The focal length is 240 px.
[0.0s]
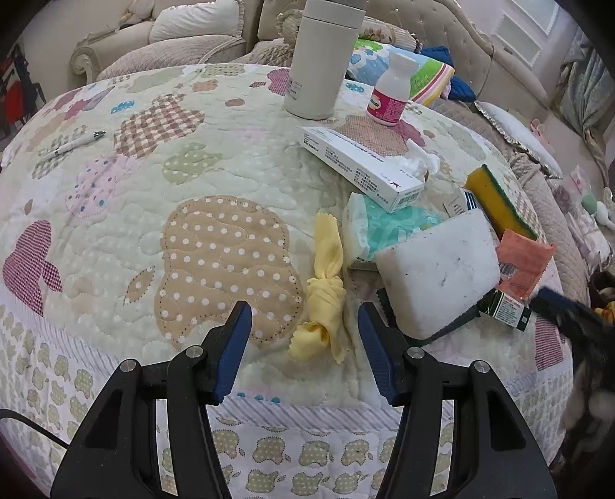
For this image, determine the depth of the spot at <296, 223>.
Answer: approximately 17.5 centimeters
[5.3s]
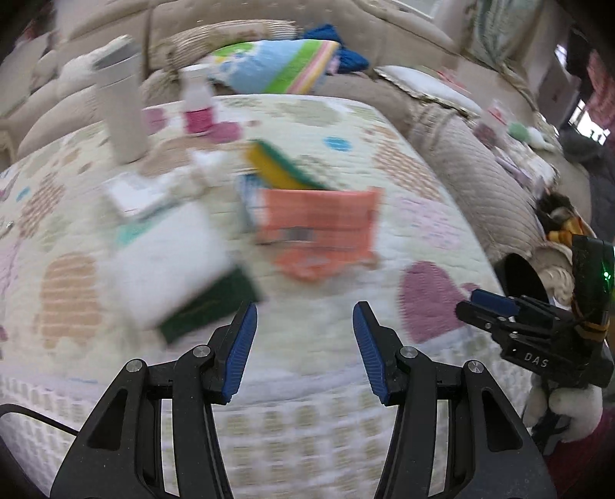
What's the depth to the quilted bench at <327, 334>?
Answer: approximately 18.3 centimeters
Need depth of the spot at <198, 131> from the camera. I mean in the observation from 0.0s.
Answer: approximately 21.3 centimeters
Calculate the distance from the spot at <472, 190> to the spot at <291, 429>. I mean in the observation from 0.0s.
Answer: approximately 26.0 centimeters
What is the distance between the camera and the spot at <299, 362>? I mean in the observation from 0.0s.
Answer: approximately 12.8 centimeters
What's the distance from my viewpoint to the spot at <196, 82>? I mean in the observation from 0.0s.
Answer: approximately 27.9 centimeters
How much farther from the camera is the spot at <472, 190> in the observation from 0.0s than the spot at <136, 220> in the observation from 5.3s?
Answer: 3.3 centimeters
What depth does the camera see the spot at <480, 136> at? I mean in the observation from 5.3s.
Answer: approximately 86.5 centimeters
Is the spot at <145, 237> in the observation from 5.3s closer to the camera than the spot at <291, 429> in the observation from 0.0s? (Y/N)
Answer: N
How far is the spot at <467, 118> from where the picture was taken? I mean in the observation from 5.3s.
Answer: approximately 103.8 centimeters
